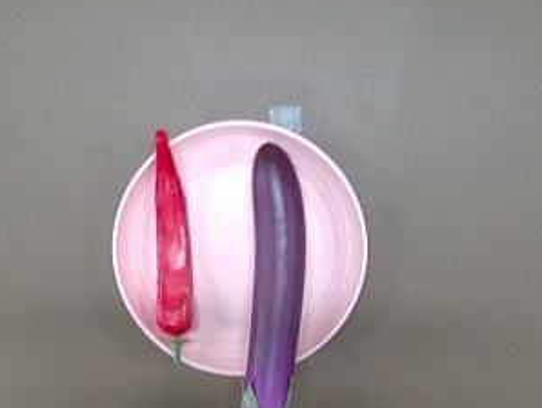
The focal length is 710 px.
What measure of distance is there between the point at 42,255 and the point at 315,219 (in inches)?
8.91

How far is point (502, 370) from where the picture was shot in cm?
57.4

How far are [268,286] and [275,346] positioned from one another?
4.5cm

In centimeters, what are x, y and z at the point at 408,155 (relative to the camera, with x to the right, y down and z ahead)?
(10.9, -3.7, 57.1)

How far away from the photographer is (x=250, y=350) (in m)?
0.530

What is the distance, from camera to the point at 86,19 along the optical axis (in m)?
0.567

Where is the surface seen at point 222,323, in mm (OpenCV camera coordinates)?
(-40, 97, 568)

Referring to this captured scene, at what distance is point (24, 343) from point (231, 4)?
32.5 cm

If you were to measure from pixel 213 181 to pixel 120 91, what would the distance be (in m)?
0.104

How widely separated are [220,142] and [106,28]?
0.130m

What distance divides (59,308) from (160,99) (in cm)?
19.2

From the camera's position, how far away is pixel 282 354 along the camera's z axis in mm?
521

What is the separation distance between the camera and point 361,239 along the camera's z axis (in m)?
0.546

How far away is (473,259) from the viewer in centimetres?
57.3

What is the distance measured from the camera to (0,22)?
56.7cm

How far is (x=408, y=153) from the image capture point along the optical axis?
57.1 cm

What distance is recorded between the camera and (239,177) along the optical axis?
56.8 centimetres

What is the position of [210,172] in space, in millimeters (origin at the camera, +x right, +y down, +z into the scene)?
(-49, -25, 568)
